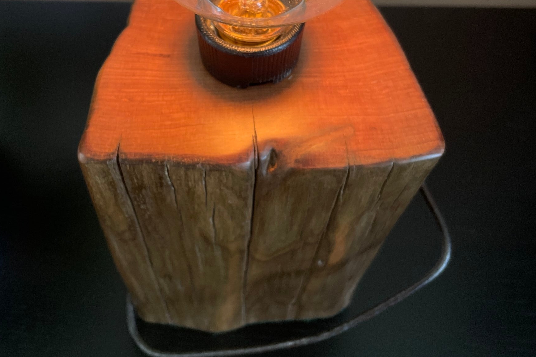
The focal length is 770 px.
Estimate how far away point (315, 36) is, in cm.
31.1
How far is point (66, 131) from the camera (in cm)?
40.8
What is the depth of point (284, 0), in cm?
30.3
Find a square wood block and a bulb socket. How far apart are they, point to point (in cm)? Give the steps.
Square wood block: at (253, 167), depth: about 27.1 cm
Bulb socket: at (248, 56), depth: about 27.9 cm
Offset in the image plane: about 4.0 cm
Depth offset = 27.9 - 27.1 = 0.8 cm
Distance = sqrt(offset in the image plane^2 + depth offset^2) = sqrt(4.0^2 + 0.8^2) = 4.1 cm
